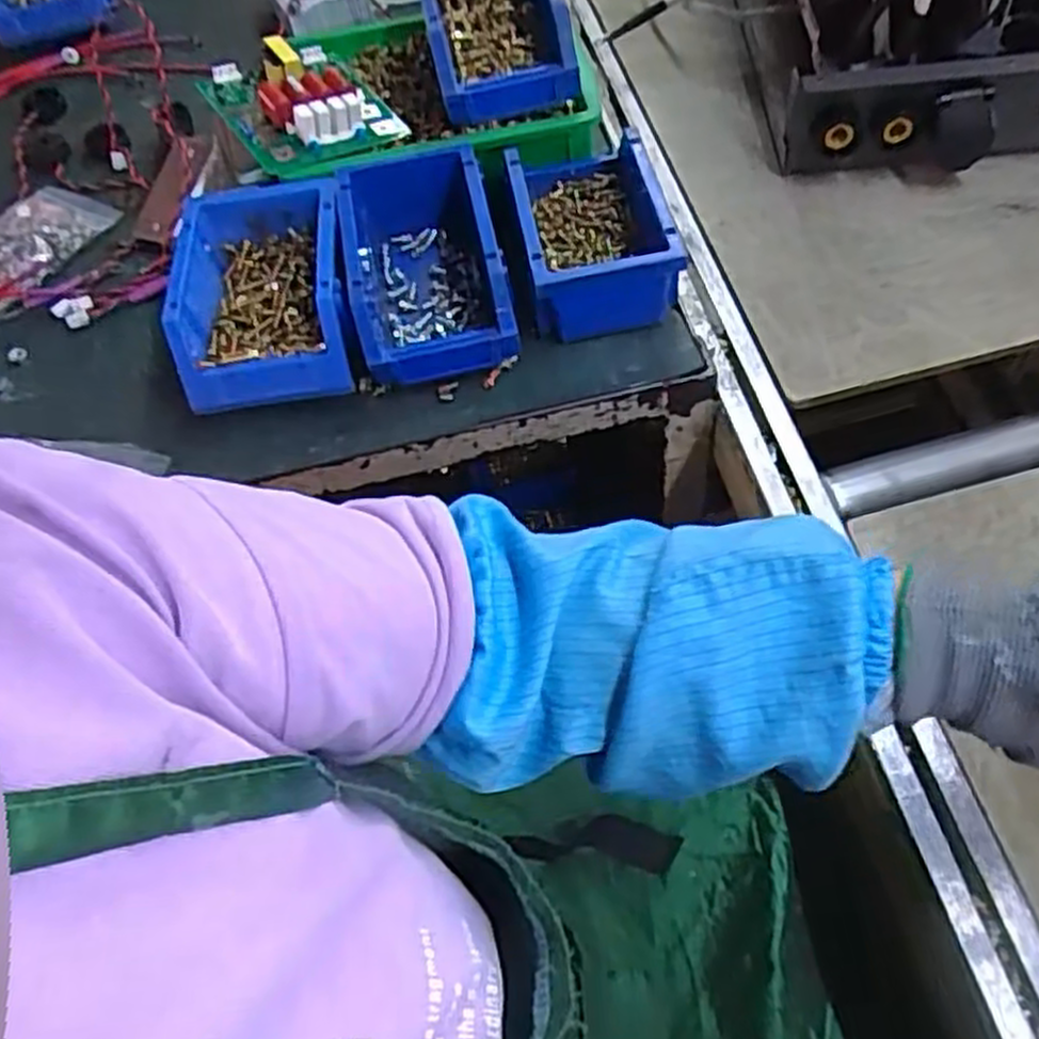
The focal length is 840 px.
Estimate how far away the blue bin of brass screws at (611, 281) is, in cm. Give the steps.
Endpoints: (623, 134), (662, 321)
Physical span ~ 14.0 cm
Span in the image = sqrt((662 - 623)**2 + (321 - 134)**2) = 191 px
Distance from the camera = focal length * physical span / span in the image = 840 * 14.0 / 191 = 61.6 cm
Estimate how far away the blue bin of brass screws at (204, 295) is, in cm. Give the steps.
Endpoints: (257, 185), (257, 407)
Physical span ~ 15.3 cm
Span in the image = 407 - 185 = 222 px
Distance from the camera = focal length * physical span / span in the image = 840 * 15.3 / 222 = 57.9 cm
